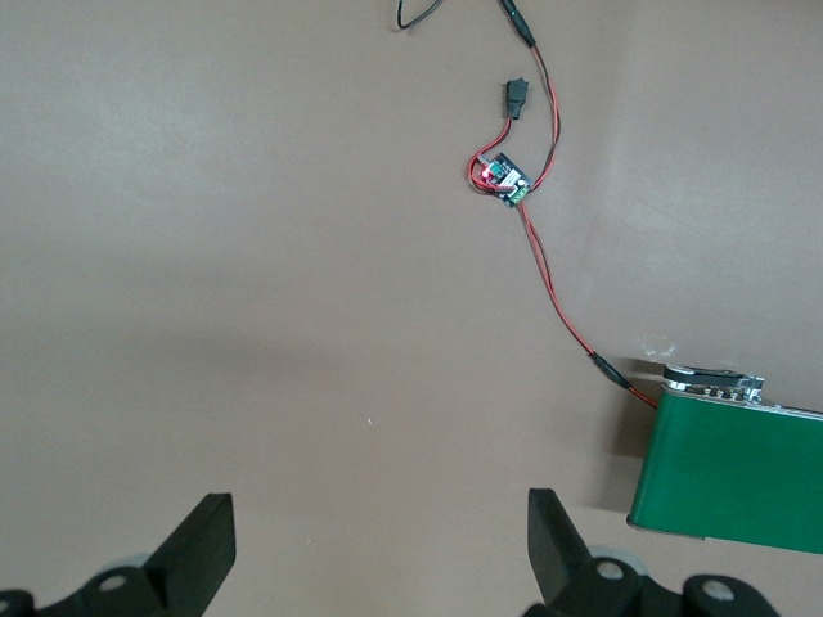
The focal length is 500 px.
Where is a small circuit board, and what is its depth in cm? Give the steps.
Pixel: (502, 172)
Endpoints: (489, 162), (523, 197)
Span in pixels = √((523 − 489)² + (197 − 162)²) = 49 px
True span ≈ 5.1 cm
Depth = focal length × true span / span in pixels = 500 × 5.1 / 49 = 52.0 cm
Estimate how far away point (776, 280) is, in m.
0.556
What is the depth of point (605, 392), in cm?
57.5
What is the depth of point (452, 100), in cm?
51.9
